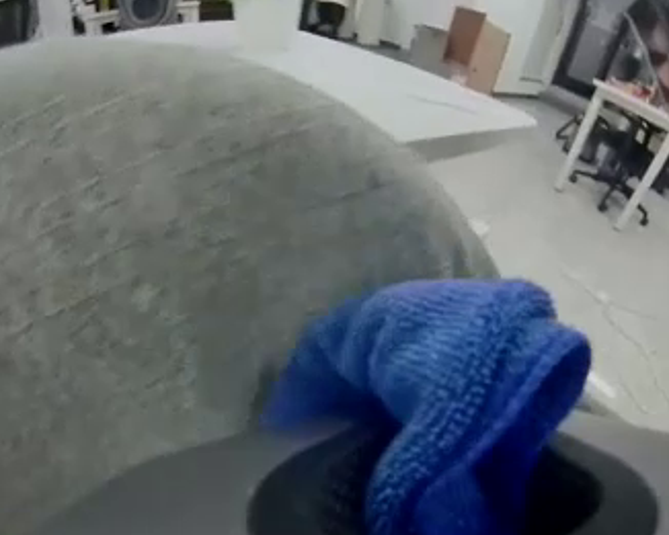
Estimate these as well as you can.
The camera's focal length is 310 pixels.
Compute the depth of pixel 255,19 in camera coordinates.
264 mm.
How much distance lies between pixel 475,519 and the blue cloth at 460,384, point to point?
47 mm.
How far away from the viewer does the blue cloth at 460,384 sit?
69 mm.
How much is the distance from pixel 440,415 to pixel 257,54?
339 mm.
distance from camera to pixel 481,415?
68 mm.
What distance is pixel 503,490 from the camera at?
69 mm.
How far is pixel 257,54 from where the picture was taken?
278 mm.
